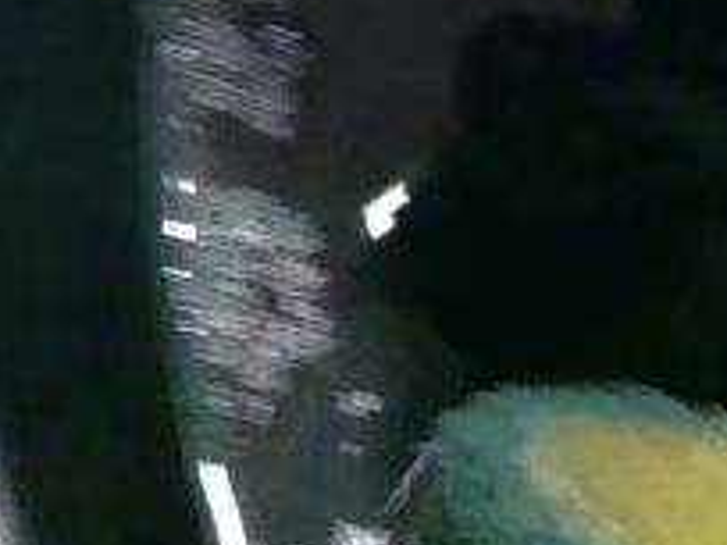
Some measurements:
Please tell me the depth of the surface at (197, 244) as seen from the camera.
Answer:
9.9 cm
How much distance separates the camera from the surface at (283, 536)?
Answer:
10.8 cm
How far into the scene is the surface at (233, 283), counting from the camera?
Answer:
9.8 cm
Find the depth of the surface at (208, 97).
Answer:
9.3 cm
From where this photo was taken, how far away is the surface at (212, 457)?
Answer:
10.8 cm
For the surface at (87, 400) and the surface at (611, 179), which is farther from the camera?
Answer:
the surface at (87, 400)
